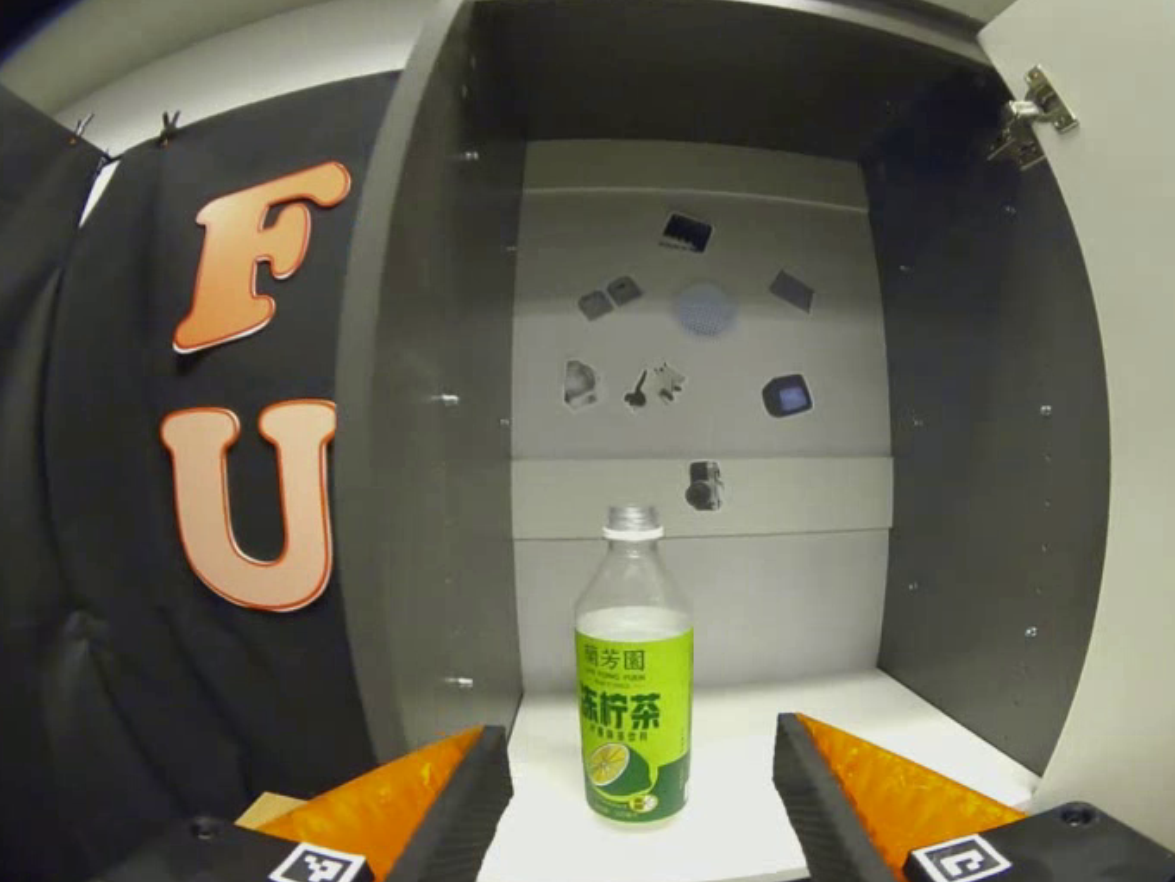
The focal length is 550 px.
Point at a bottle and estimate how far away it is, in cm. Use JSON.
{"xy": [634, 613], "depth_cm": 25.2}
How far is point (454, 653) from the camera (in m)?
0.265
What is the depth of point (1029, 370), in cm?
29.5
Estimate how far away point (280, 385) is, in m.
0.595
